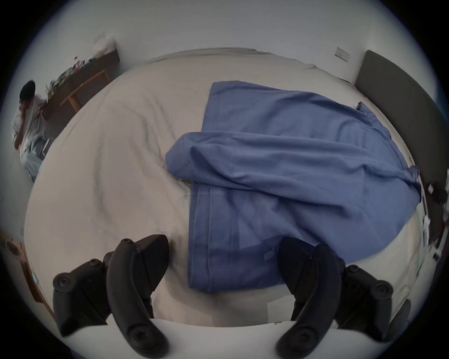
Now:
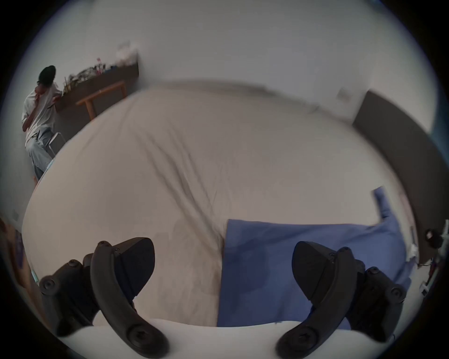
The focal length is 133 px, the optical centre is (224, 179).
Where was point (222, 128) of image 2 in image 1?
[204, 79]
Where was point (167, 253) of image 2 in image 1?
[125, 216]
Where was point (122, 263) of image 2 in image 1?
on the gripper
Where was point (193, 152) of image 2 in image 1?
[167, 102]
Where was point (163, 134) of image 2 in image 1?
[138, 96]
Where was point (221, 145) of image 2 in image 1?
[201, 91]
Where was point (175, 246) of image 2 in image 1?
[135, 204]
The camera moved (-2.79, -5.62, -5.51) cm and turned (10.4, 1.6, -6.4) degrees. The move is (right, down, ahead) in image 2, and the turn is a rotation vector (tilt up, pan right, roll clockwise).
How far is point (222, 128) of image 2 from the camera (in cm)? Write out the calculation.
Match in image 1: (204, 79)
Lens distortion: too large to triangulate
Estimated depth ≈ 36.3 cm
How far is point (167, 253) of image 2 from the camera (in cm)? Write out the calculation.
Match in image 1: (125, 216)
Lens distortion: too large to triangulate
Estimated depth ≈ 15.0 cm
